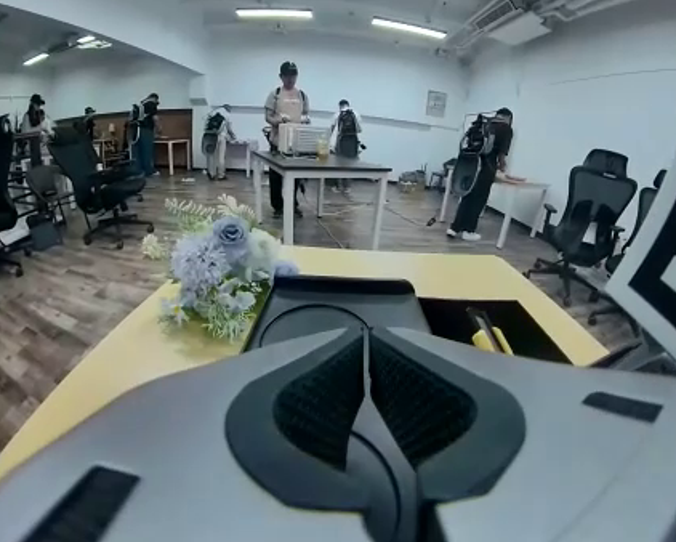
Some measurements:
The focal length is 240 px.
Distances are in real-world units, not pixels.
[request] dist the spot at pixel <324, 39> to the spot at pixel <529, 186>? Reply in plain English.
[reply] About 4.41 m.
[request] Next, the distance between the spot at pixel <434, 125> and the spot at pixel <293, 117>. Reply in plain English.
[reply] Roughly 3.79 m.
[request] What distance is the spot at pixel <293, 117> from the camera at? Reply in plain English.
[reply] Somewhere near 1.93 m.
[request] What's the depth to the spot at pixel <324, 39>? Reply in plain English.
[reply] Maybe 3.25 m.
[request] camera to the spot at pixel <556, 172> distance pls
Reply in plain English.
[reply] 2.09 m or so.
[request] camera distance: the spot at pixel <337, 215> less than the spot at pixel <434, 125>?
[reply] Yes.
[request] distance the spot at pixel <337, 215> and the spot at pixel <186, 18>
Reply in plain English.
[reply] approx 4.30 m
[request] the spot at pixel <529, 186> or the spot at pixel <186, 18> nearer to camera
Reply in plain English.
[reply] Closer: the spot at pixel <529, 186>
